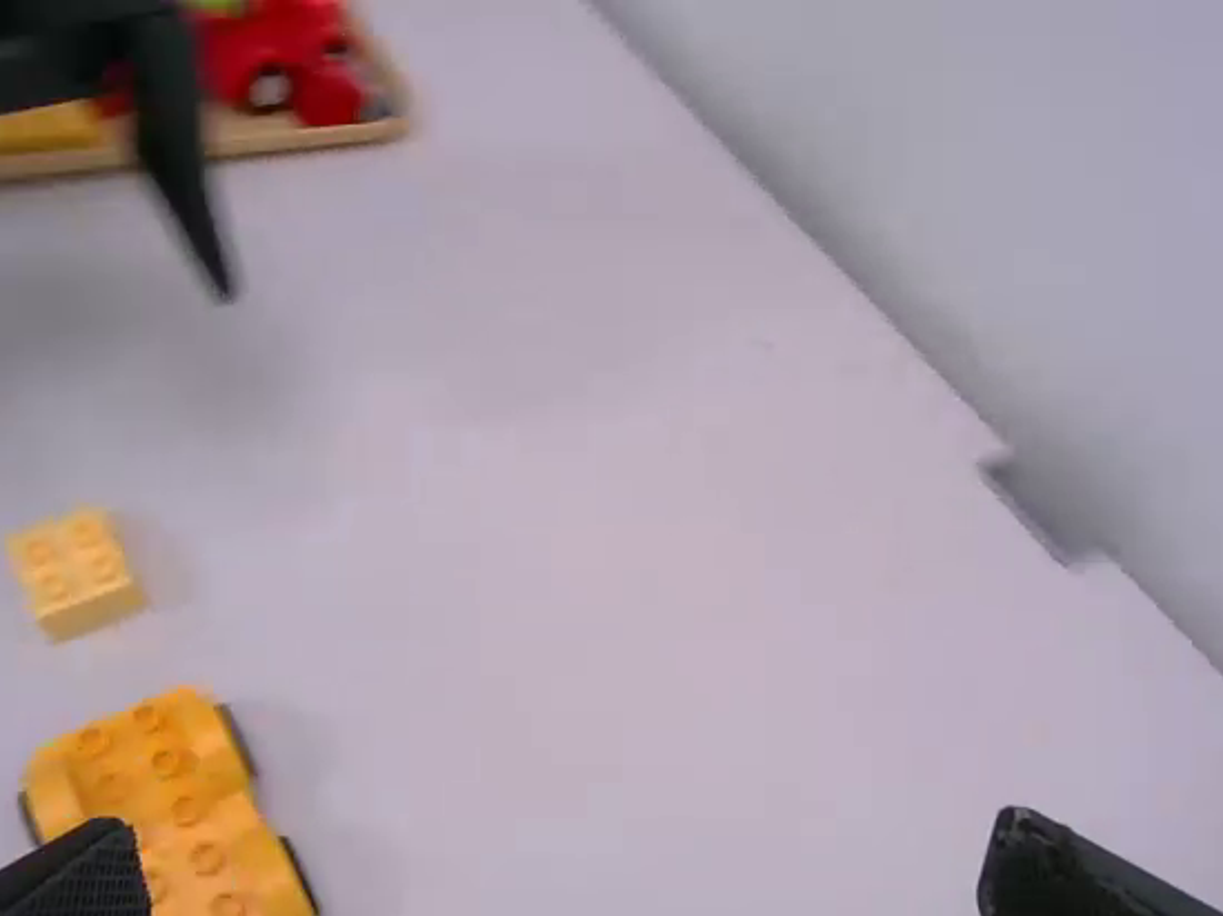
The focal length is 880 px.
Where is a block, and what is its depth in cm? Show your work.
Pixel: (70, 561)
Opposite edges: (51, 523), (98, 626)
Size in the image = sqrt((98 - 51)^2 + (626 - 523)^2) = 113 px
Physical size: about 3.8 cm
Depth = focal length * physical size / size in the image = 880 * 3.8 / 113 = 29.6 cm
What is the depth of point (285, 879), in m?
0.243
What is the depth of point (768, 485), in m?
0.402
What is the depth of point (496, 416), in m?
0.394
